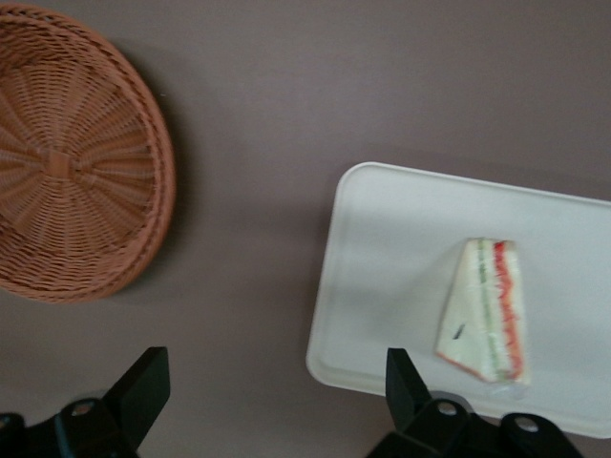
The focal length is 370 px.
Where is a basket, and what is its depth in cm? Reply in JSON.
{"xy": [88, 186], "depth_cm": 41.0}
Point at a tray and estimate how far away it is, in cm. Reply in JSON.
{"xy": [404, 221], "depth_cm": 39.6}
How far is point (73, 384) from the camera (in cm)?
48.7
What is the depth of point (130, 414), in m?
0.115
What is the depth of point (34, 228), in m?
0.431
